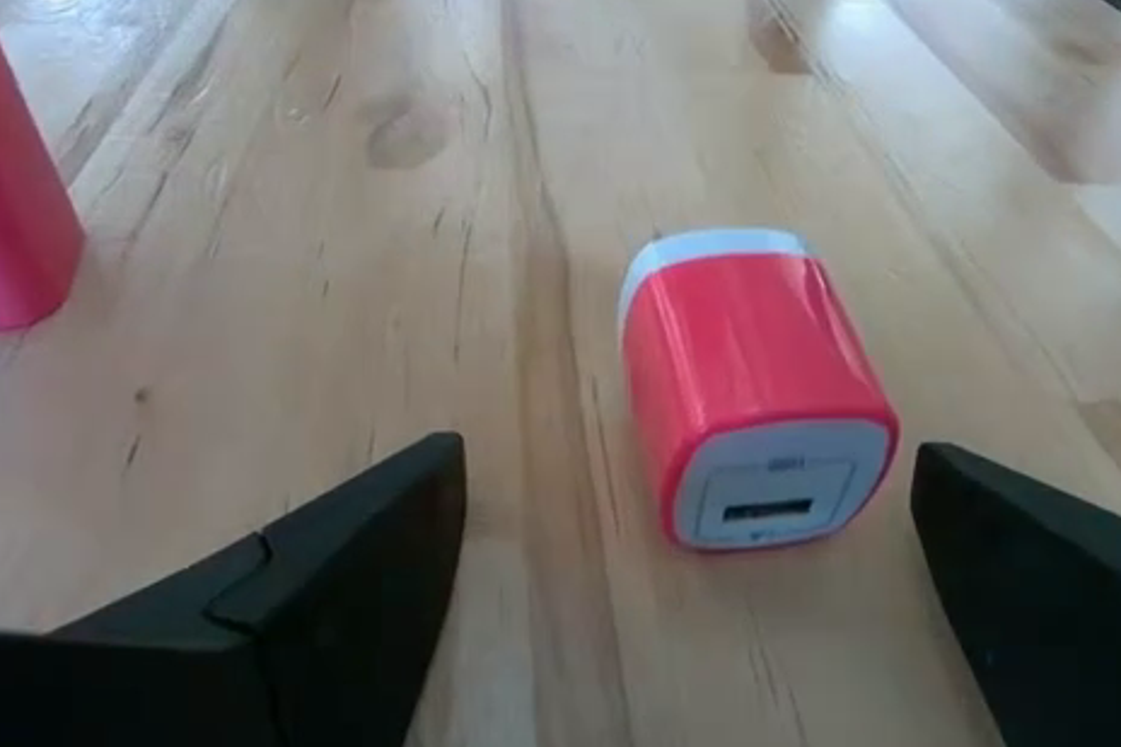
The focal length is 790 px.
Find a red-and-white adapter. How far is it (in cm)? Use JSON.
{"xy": [754, 395], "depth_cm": 8.5}
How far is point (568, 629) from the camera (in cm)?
9.6
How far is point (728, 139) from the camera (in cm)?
18.4
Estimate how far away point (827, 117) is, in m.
0.197
